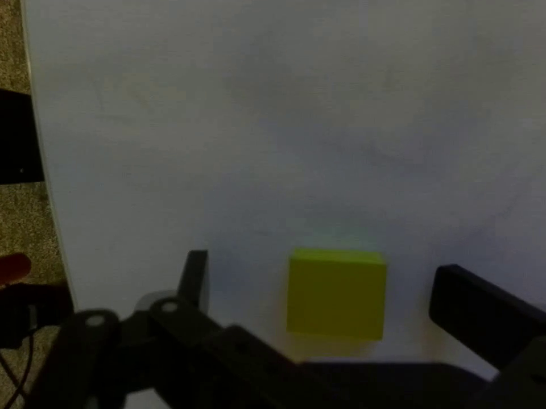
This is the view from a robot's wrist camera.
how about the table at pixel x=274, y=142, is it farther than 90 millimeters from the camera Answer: yep
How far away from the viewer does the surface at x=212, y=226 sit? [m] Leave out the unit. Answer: 0.161
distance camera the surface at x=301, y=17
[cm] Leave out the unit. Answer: 15.0
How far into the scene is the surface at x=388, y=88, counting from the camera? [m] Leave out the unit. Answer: 0.149
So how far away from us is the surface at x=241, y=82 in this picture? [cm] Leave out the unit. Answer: 15.4
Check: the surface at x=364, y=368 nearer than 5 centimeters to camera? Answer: nope
